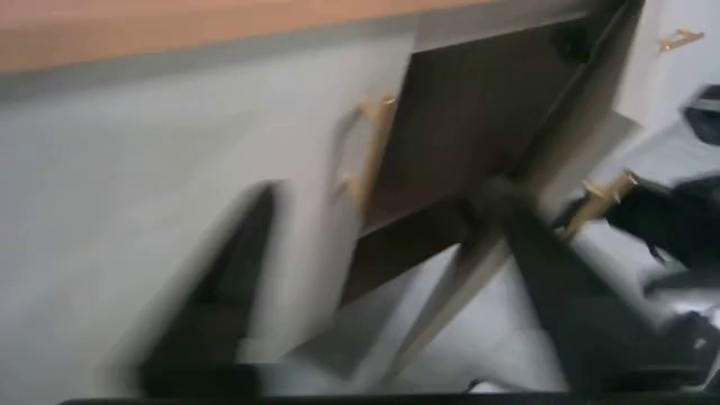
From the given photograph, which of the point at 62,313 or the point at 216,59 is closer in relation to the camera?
the point at 216,59

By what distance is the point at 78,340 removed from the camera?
389mm

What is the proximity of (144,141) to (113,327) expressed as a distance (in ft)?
0.855

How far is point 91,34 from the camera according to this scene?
7.79 inches

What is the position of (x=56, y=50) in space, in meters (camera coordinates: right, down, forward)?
(-0.163, -0.084, 0.195)

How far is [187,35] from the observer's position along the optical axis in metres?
0.226

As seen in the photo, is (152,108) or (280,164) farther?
(280,164)

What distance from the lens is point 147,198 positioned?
1.012ft

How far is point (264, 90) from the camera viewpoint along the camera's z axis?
301 mm

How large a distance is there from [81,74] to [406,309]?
0.816 metres

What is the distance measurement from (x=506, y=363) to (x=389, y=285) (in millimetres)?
331

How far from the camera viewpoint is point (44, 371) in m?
0.390

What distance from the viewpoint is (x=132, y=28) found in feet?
0.678

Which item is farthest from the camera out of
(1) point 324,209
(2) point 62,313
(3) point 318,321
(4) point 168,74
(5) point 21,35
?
(3) point 318,321

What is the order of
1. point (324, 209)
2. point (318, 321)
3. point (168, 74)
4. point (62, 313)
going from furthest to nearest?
point (318, 321) → point (324, 209) → point (62, 313) → point (168, 74)

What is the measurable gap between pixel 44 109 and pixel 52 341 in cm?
27.2

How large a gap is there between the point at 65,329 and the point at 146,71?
29.5cm

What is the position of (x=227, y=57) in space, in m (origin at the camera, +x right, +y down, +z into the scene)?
(-0.095, -0.108, 0.264)

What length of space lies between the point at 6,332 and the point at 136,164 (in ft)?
0.689

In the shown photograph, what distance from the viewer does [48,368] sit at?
0.393m

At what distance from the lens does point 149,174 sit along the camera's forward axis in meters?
0.293

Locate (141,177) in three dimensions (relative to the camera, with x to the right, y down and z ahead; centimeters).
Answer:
(-17.5, -2.4, 29.0)

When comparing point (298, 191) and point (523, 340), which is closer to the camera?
point (298, 191)
